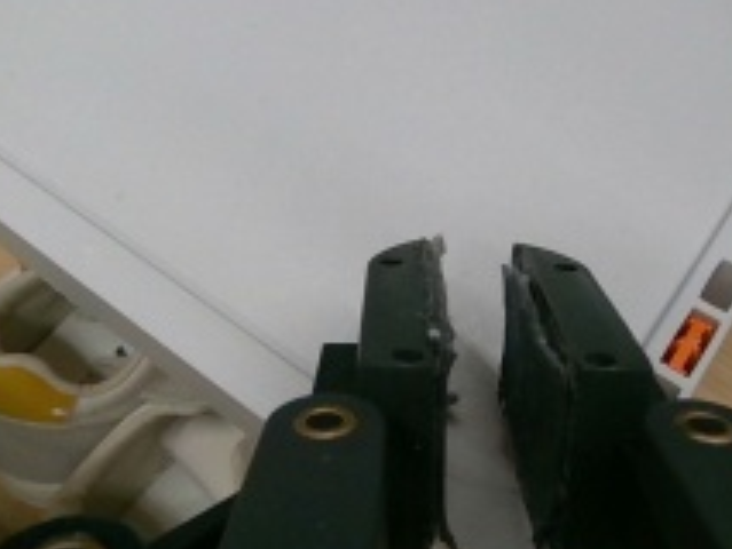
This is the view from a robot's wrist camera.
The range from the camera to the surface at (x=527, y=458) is 8.5 centimetres.
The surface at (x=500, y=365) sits 9.7 centimetres from the camera.
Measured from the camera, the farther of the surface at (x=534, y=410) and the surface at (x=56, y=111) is the surface at (x=56, y=111).
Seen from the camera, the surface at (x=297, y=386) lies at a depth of 10.9 centimetres.
